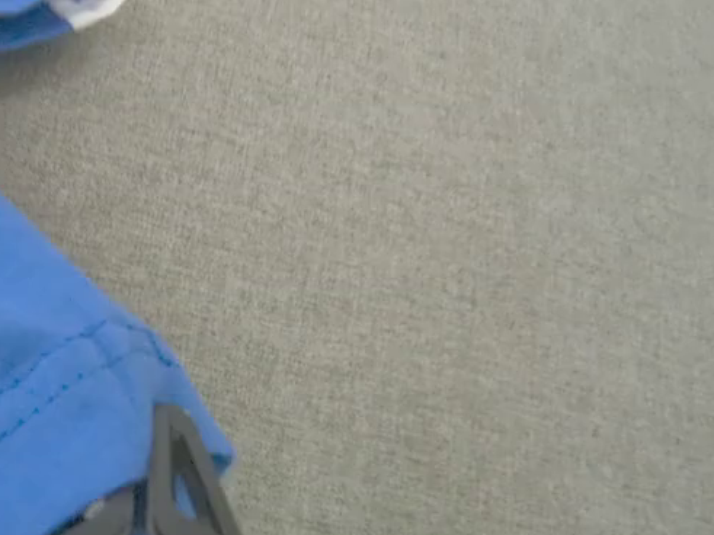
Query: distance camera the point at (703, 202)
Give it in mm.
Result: 272
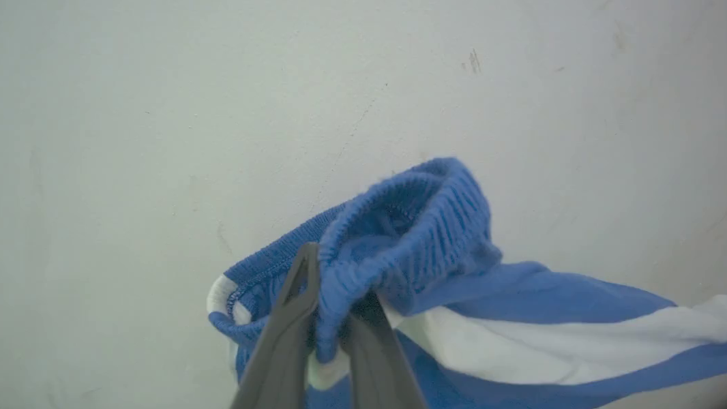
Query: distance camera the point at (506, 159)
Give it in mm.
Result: 298
